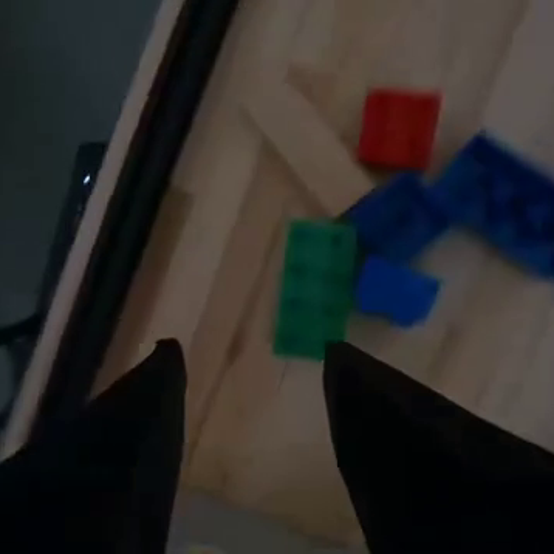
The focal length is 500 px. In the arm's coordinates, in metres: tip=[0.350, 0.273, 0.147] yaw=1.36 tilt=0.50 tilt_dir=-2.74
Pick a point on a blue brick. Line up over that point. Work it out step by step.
Blue brick: at (523, 206)
Where the gripper would land: (326, 333)
Error right in the image ~ 0.083 m
Error up in the image ~ 0.055 m
Image right, in the arm's axes = (cos(yaw), sin(yaw)) = (cos(1.36), sin(1.36)) = (0.209, 0.978)
Image up, in the arm's axes = (-sin(yaw), cos(yaw)) = (-0.978, 0.209)
Move = error right * image right + error up * image up = 0.083 * (0.209, 0.978) + 0.055 * (-0.978, 0.209) = (-0.036, 0.093) m
Target = tip + move = (0.350, 0.273) + (-0.036, 0.093) = (0.314, 0.366) m
Length of the move = sqrt((-0.036)**2 + 0.093**2) = 0.100 m
Lined up to begin with (within 0.02 m)? 0.100 >= 0.02, so no
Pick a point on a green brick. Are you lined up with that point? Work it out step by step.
Green brick: at (318, 287)
Where the gripper would land: (326, 333)
Error right in the image ~ -0.001 m
Error up in the image ~ 0.022 m
Image right, in the arm's axes = (cos(yaw), sin(yaw)) = (cos(1.36), sin(1.36)) = (0.209, 0.978)
Image up, in the arm's axes = (-sin(yaw), cos(yaw)) = (-0.978, 0.209)
Move = error right * image right + error up * image up = -0.001 * (0.209, 0.978) + 0.022 * (-0.978, 0.209) = (-0.022, 0.004) m
Target = tip + move = (0.350, 0.273) + (-0.022, 0.004) = (0.328, 0.277) m
Length of the move = sqrt((-0.022)**2 + 0.004**2) = 0.022 m
Lined up (within 0.02 m)? 0.022 >= 0.02, so no
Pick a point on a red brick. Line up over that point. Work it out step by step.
Red brick: at (400, 127)
Where the gripper would land: (326, 333)
Error right in the image ~ 0.036 m
Error up in the image ~ 0.091 m
Image right, in the arm's axes = (cos(yaw), sin(yaw)) = (cos(1.36), sin(1.36)) = (0.209, 0.978)
Image up, in the arm's axes = (-sin(yaw), cos(yaw)) = (-0.978, 0.209)
Move = error right * image right + error up * image up = 0.036 * (0.209, 0.978) + 0.091 * (-0.978, 0.209) = (-0.081, 0.054) m
Target = tip + move = (0.350, 0.273) + (-0.081, 0.054) = (0.269, 0.327) m
Length of the move = sqrt((-0.081)**2 + 0.054**2) = 0.097 m
Lined up to begin with (within 0.02 m)? 0.097 >= 0.02, so no
